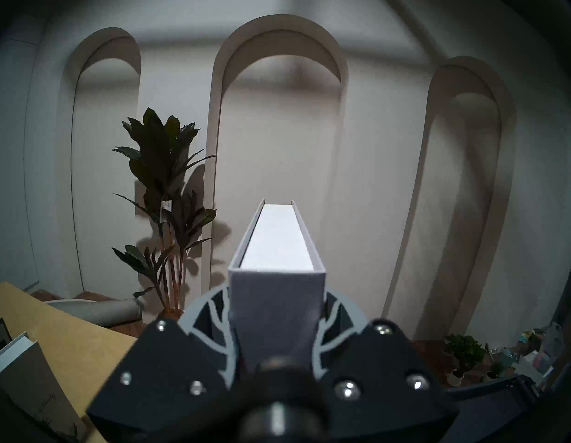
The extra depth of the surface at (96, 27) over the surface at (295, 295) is 102.2 cm.
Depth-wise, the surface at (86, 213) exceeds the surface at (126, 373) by 157.2 cm.
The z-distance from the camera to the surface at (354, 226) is 141.0 cm.
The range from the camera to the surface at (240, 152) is 151.0 cm.
